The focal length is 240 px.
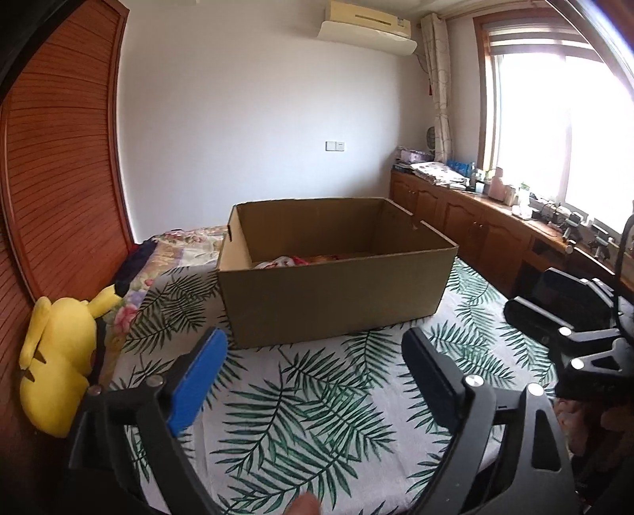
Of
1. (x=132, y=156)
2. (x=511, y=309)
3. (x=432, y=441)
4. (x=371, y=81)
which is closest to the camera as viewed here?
(x=511, y=309)

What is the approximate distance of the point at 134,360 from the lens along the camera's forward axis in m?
0.244

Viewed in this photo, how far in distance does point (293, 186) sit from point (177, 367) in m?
2.088

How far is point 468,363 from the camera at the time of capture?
0.859 ft

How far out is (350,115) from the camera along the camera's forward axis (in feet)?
5.962

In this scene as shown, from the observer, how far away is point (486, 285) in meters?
0.413

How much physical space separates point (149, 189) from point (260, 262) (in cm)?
189.3

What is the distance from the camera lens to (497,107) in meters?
1.210

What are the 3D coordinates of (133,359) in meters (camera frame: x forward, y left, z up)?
(0.246, 0.250, -0.131)

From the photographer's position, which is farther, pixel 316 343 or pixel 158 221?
pixel 158 221

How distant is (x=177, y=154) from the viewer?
1.620m

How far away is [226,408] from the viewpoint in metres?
0.214

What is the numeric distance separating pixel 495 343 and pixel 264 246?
446 millimetres

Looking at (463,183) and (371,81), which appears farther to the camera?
(371,81)

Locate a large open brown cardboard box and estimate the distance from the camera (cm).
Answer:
(337, 297), 27.5 cm

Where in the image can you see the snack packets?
(292,262)

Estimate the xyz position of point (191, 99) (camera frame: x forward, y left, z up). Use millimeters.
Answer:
(1423, 983, 1305)

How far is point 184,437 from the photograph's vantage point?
17.3 centimetres

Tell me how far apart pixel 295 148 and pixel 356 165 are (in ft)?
1.911
